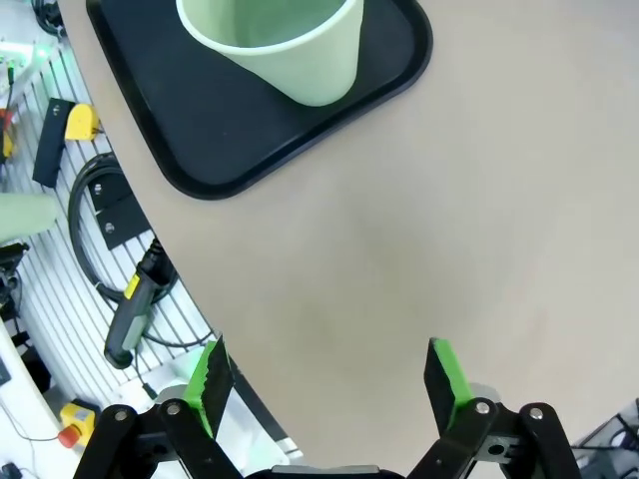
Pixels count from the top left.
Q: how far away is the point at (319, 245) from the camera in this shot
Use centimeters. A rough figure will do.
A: The point at (319, 245) has a depth from the camera of 31 centimeters.
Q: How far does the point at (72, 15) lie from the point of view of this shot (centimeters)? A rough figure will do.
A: The distance between the lens and the point at (72, 15) is 29 centimeters.
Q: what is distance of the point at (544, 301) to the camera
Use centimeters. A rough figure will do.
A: The point at (544, 301) is at a depth of 29 centimeters.
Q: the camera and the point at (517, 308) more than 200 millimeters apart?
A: Yes
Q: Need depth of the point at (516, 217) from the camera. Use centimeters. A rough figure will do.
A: Relative to the camera, the point at (516, 217) sits at a depth of 28 centimeters.
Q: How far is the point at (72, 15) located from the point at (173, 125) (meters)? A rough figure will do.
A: The actual distance between the point at (72, 15) and the point at (173, 125) is close to 0.23 meters.
